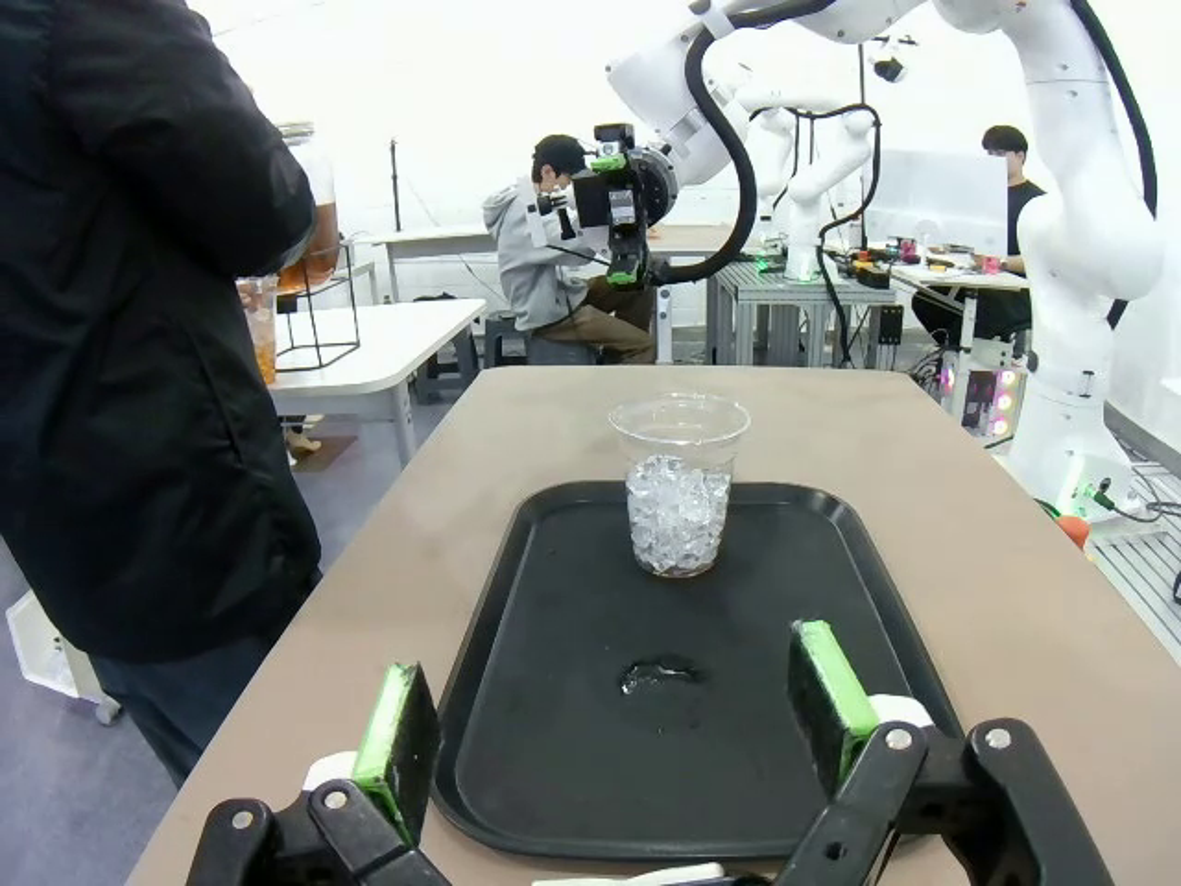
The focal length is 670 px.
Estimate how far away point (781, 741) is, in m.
0.311
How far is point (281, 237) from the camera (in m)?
0.444
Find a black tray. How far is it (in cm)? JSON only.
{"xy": [560, 766], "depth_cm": 30.4}
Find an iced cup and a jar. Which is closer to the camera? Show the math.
Iced cup: at (661, 493), depth ≈ 40.8 cm
Jar: at (309, 277), depth ≈ 91.5 cm
Compare the depths: 40.8 < 91.5
Closer: iced cup
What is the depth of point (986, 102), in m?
2.832
